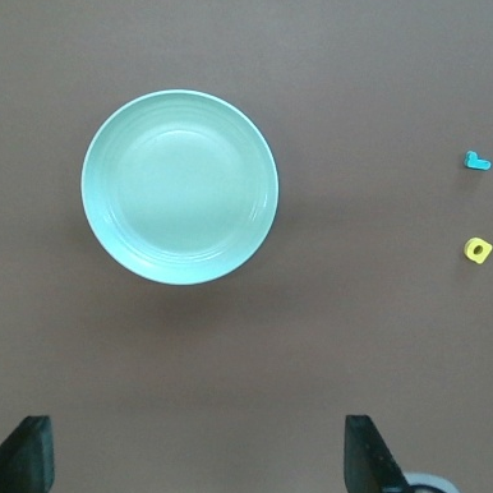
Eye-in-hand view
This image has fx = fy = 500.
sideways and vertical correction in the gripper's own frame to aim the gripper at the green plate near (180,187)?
4.3 centimeters left, then 8.5 centimeters up.
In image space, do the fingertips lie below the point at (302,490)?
No.
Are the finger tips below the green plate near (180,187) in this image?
Yes.
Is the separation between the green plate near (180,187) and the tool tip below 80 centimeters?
Yes.
